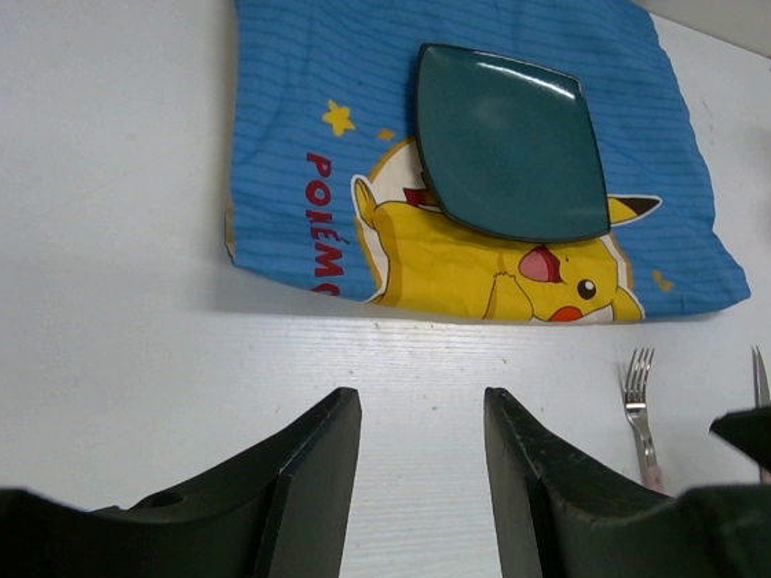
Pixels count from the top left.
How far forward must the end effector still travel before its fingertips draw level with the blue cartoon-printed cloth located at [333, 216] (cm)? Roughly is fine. about 23 centimeters
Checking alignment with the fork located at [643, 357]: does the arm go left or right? right
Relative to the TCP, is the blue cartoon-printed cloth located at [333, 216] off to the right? no
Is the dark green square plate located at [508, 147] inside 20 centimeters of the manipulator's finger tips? no
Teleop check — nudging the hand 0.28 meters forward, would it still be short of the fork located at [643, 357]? no
